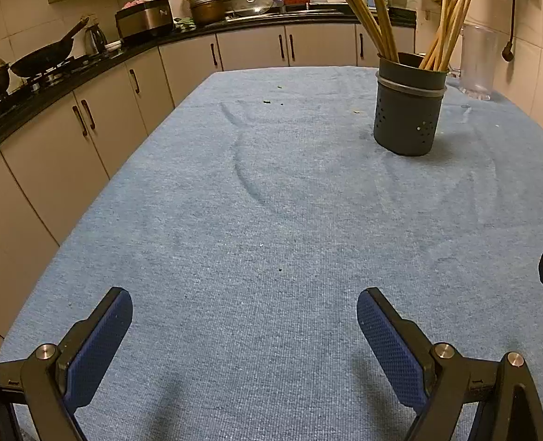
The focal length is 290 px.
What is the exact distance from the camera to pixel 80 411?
0.378 feet

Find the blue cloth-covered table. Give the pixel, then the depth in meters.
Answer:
(248, 200), 0.253 meters

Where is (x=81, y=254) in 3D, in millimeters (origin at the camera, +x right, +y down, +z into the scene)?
(-169, 32, 215)

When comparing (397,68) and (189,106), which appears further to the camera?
(189,106)

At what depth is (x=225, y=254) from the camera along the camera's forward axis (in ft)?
0.684

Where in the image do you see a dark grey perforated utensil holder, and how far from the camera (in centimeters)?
[409, 107], 25.3 centimeters

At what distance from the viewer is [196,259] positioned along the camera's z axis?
0.207 metres

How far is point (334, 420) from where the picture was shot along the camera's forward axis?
4.62 inches

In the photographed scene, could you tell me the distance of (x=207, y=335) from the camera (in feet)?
0.526

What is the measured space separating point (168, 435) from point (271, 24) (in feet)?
5.167

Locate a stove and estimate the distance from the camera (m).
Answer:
(23, 90), 0.810 m

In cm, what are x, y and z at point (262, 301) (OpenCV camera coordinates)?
(-0.5, 5.2, 17.7)

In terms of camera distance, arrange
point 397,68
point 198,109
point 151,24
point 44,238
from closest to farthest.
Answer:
point 397,68
point 198,109
point 44,238
point 151,24

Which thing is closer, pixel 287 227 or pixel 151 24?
pixel 287 227

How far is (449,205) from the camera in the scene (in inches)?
8.91

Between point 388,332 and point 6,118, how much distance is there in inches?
40.02

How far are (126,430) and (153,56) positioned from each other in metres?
1.653

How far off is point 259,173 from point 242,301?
143mm

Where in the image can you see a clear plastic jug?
(478, 62)

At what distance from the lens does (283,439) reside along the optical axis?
11.2 centimetres

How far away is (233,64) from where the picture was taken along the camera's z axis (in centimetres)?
138.5
